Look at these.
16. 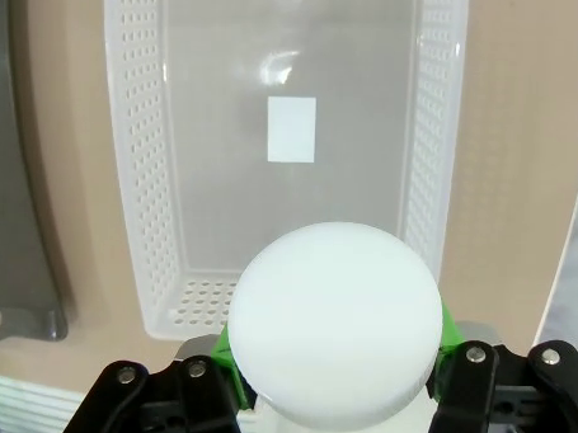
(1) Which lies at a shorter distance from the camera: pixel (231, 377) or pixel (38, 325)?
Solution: pixel (231, 377)
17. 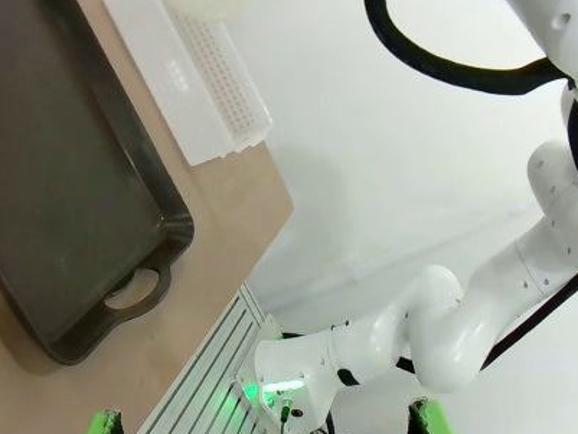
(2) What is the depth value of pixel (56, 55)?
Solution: 50.3 centimetres
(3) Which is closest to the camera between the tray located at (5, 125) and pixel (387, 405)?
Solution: the tray located at (5, 125)
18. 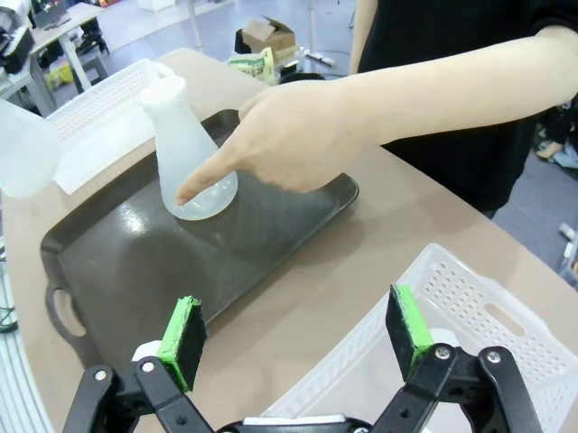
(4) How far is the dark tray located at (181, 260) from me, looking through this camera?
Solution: 38.3 centimetres
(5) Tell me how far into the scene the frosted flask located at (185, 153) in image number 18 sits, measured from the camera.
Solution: 35.0 centimetres
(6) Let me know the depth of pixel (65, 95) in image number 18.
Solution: 276.5 centimetres
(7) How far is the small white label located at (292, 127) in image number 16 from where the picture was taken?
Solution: 33.8 centimetres
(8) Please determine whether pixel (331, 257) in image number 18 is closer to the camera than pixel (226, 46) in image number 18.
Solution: yes
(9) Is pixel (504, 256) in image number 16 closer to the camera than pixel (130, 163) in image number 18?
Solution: yes
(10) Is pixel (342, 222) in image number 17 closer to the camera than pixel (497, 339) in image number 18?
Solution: no
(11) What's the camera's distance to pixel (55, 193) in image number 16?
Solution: 37.1 centimetres
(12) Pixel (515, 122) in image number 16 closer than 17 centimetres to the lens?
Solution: no
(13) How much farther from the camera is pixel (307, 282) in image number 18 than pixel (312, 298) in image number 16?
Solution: 24.6 centimetres
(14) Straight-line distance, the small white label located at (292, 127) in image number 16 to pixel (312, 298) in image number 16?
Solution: 23.8 centimetres
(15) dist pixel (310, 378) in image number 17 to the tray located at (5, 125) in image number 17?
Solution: 68.8 centimetres
